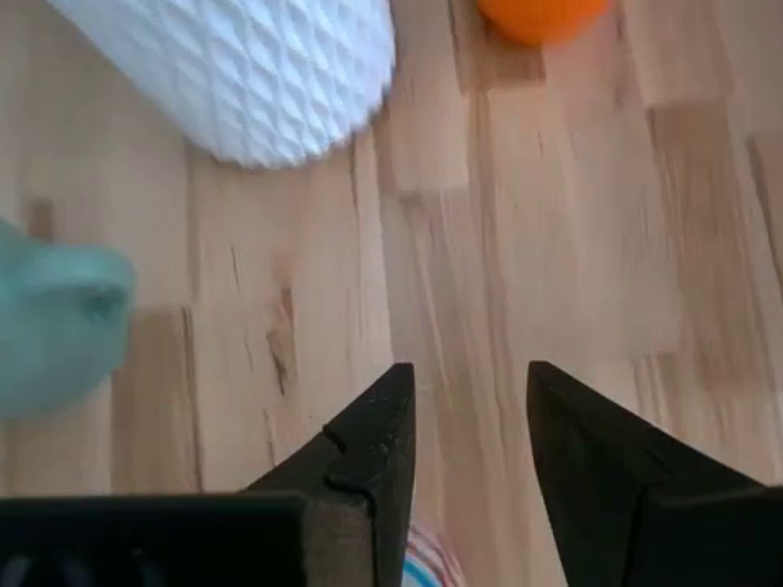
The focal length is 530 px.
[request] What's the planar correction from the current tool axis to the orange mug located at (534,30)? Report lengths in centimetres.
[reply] 4.0cm right, then 8.6cm up
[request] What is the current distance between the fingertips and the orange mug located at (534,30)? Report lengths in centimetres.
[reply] Approximately 20.5cm
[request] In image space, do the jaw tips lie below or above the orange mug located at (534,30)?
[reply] Below
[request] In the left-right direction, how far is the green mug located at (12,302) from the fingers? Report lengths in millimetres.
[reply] 146mm left
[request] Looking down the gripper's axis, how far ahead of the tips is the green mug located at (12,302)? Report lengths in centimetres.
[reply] Approximately 6.3cm
